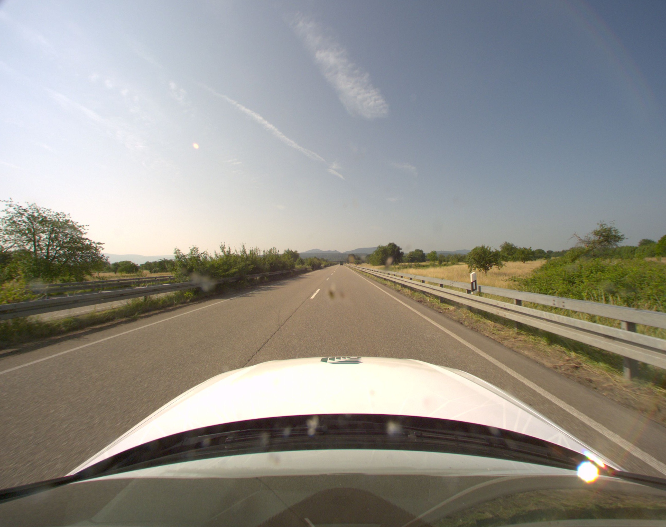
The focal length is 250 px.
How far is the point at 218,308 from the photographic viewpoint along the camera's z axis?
28.5ft

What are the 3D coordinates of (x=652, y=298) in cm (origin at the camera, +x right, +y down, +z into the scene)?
(1154, 133, 914)

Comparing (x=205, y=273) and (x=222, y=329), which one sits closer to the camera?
(x=222, y=329)

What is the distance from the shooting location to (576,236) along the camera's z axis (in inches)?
1141

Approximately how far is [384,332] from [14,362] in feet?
21.0

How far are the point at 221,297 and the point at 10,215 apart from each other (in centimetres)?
4000

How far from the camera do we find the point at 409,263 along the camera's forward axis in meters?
71.9

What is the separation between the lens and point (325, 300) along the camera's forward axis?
33.7 feet

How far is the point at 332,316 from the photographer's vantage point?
7177mm

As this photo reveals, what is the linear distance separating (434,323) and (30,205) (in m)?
49.2

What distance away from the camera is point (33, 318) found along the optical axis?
221 inches

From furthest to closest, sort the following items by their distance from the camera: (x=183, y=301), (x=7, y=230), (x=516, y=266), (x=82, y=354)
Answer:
(x=516, y=266) → (x=7, y=230) → (x=183, y=301) → (x=82, y=354)

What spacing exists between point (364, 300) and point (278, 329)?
16.4 feet

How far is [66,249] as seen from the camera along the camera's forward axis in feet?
106

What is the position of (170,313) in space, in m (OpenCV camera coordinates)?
(-5.26, 1.61, 7.84)

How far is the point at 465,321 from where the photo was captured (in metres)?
6.78

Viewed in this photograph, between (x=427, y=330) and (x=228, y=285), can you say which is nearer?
(x=427, y=330)

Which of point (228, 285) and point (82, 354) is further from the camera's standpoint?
point (228, 285)

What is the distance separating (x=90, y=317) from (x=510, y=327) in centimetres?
1064

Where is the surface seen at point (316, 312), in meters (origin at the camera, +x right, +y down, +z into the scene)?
(-0.65, 1.53, 7.73)

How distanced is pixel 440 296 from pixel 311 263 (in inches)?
2002

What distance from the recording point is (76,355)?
14.0ft

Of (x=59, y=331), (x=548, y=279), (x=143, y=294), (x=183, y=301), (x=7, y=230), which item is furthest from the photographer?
(x=7, y=230)
